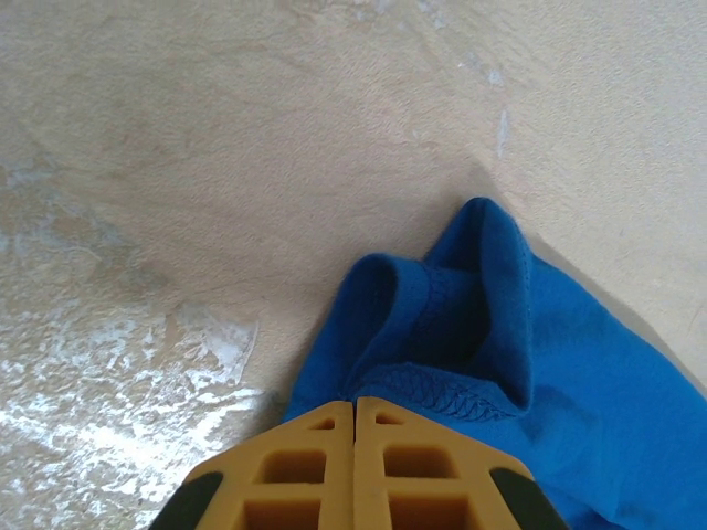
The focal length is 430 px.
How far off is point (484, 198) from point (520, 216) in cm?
2.2

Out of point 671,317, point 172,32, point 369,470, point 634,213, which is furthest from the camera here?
point 671,317

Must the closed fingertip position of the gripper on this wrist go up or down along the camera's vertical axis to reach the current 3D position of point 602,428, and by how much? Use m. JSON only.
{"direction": "down", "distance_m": 0.040}

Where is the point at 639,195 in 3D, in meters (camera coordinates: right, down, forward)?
(0.114, -0.026, 0.167)

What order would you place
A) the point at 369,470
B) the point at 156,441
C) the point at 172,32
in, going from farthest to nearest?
1. the point at 156,441
2. the point at 172,32
3. the point at 369,470

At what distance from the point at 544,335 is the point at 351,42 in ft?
0.398

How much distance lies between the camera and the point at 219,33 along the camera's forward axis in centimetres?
9.0

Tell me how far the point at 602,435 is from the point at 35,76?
0.762 ft

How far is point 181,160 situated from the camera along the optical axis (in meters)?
0.094

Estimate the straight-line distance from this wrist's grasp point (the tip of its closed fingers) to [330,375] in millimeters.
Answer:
27

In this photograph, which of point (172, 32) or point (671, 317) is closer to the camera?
point (172, 32)

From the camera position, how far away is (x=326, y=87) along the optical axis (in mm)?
103

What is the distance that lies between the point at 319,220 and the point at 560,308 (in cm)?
10.2

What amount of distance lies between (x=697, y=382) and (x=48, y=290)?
29.7 cm

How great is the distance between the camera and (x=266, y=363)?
117 mm

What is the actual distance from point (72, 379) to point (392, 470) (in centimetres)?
7.4

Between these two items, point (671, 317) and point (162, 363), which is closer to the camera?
point (162, 363)

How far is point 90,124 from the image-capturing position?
0.085 m

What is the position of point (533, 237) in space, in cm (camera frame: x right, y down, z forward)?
(6.3, -0.8, 14.8)

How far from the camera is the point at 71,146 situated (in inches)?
3.33

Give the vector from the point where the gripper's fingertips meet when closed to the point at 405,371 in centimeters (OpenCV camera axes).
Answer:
(1.4, -0.6, 1.7)

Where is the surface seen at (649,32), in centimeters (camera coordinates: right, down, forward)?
(10.2, -7.8, 14.5)

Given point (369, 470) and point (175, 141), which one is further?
point (175, 141)

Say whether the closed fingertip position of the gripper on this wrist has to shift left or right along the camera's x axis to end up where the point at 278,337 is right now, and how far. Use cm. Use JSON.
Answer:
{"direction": "left", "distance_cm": 2.0}

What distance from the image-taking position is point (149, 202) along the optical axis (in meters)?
0.094

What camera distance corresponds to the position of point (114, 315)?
9.7 centimetres

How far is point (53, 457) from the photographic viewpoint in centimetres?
9.9
